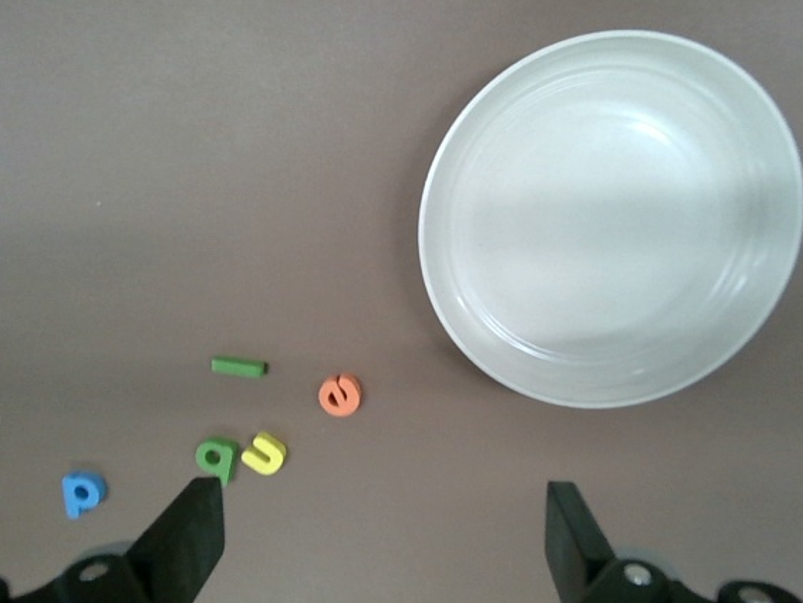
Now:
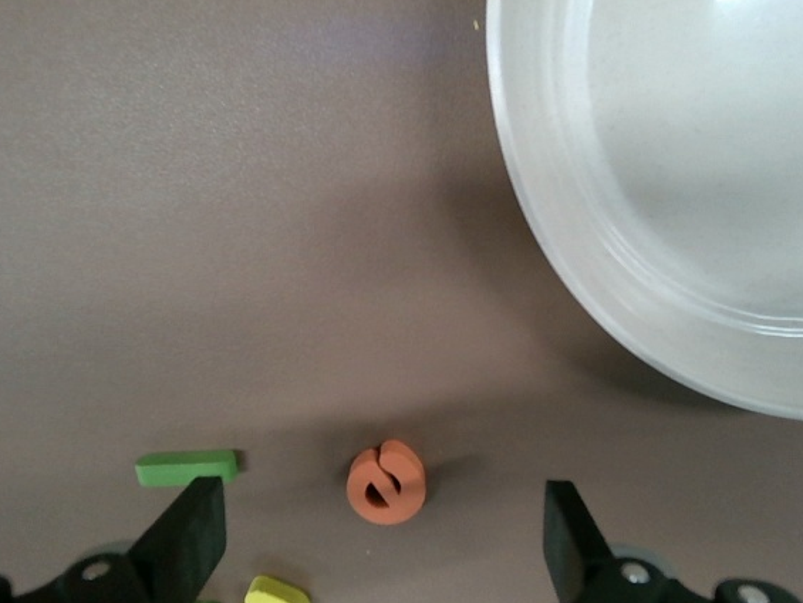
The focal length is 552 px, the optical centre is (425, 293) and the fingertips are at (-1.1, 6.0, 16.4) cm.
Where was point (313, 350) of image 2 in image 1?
[315, 318]
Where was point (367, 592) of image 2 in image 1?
[318, 451]
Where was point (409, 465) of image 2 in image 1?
[353, 387]
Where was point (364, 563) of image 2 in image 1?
[320, 435]
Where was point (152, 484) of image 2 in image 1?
[219, 371]
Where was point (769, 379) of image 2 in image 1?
[528, 379]
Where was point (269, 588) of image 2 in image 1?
[267, 438]
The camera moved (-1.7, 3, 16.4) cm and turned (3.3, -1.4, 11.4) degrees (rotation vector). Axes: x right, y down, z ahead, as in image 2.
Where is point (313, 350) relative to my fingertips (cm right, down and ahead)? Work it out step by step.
Match in image 1: (315, 318)
Lens distortion: small
With the camera's turn undone = (315, 318) rotated by (-3.3, 1.4, -11.4) degrees = (339, 370)
Parallax in x = 339 - 313 = 26 px
Pixels from centre = 339 - 425 = -86 px
Depth = (focal length * move right - pixels from centre * move ahead) / parallax = (552 * (-1.7) - (-86) * 16.4) / 26 = (-938.4 - (-1410.4)) / 26 = 472 / 26 = 18.2 cm
Right of the camera = (x - centre x) * depth / focal length = (313 - 425) * 18.2 / 552 = -3.7 cm
Down from the camera = (y - centre y) * depth / focal length = (350 - 293) * 18.2 / 552 = 1.9 cm
Offset = (right, down, depth) - fingertips = (-3.7, 1.9, 18.2) - (-1.1, 6.0, 16.4) = (-2.6, -4.1, 1.8) cm
Between the fingers? no
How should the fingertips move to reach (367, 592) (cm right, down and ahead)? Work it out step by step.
Match in image 1: (318, 451)
Lens distortion: small
With the camera's turn undone = (318, 451) rotated by (-3.3, 1.4, -11.4) degrees = (367, 502)
Parallax in y = 502 - 592 = -90 px
Pixels from centre = 502 - 293 = 209 px
Depth = (focal length * move down - pixels from centre * move ahead) / parallax = (552 * 3 - 209 * 16.4) / (-90) = (1656 - 3427.6) / (-90) = -1771.6 / (-90) = 19.7 cm
Right of the camera = (x - centre x) * depth / focal length = (367 - 425) * 19.7 / 552 = -2.1 cm
Down from the camera = (y - centre y) * depth / focal length = (592 - 293) * 19.7 / 552 = 10.7 cm
Offset = (right, down, depth) - fingertips = (-2.1, 10.7, 19.7) - (-1.1, 6.0, 16.4) = (-1.0, 4.7, 3.3) cm
Between the fingers? no
